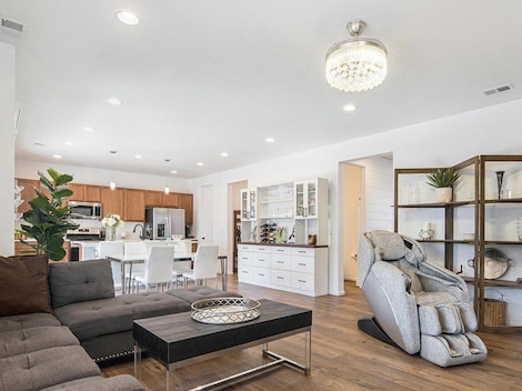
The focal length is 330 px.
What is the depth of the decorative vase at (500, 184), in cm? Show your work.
Edges: (500, 170), (500, 198)
Real size ≈ 32.2 cm
Size in the image = 198 - 170 = 28 px
Distance from the camera = focal length * real size / size in the image = 330 * 32.2 / 28 = 379.5 cm
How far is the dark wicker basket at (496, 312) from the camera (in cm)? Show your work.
Edges: (494, 298), (494, 327)
Real size ≈ 32.1 cm
Size in the image = 327 - 298 = 29 px
Distance from the camera = focal length * real size / size in the image = 330 * 32.1 / 29 = 365.3 cm
